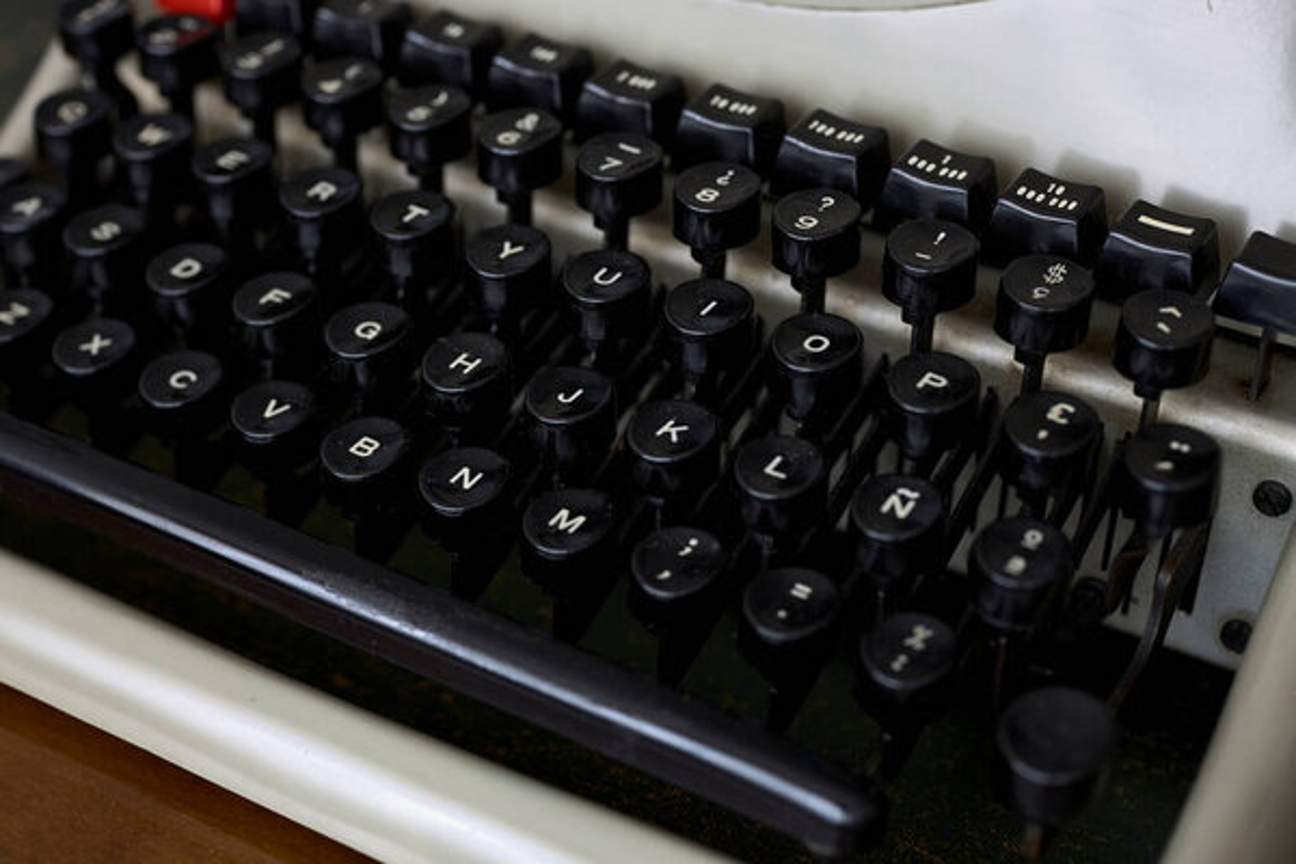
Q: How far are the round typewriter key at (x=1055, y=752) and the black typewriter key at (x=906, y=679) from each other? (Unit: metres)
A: 0.024
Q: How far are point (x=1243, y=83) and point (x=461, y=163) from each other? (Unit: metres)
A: 0.142
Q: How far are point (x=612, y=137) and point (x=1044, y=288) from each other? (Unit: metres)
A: 0.083
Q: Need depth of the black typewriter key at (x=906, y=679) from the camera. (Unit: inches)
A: 13.5
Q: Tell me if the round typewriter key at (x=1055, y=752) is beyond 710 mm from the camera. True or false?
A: False
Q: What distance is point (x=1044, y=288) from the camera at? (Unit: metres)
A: 0.372
